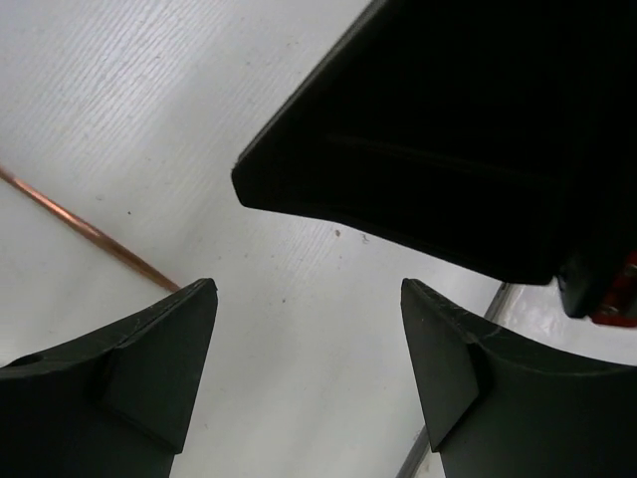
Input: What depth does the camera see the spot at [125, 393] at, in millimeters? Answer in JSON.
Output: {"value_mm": 83}
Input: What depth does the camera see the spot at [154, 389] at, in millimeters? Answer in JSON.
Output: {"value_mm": 97}
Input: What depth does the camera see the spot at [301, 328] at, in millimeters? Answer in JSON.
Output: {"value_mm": 320}
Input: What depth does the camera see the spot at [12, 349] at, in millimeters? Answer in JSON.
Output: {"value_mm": 231}
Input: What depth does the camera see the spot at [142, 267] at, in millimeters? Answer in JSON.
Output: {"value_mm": 258}
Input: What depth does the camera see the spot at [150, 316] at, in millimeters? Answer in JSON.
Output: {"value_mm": 105}
